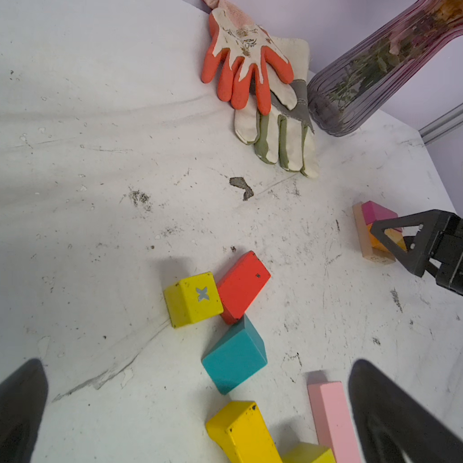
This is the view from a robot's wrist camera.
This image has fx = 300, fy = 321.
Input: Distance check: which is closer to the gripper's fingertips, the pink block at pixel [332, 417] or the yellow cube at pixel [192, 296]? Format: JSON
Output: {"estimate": "yellow cube"}
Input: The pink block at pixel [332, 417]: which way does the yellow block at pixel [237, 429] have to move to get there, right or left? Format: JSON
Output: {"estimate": "right"}
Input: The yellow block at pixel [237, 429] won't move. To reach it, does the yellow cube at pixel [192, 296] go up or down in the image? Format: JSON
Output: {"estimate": "down"}
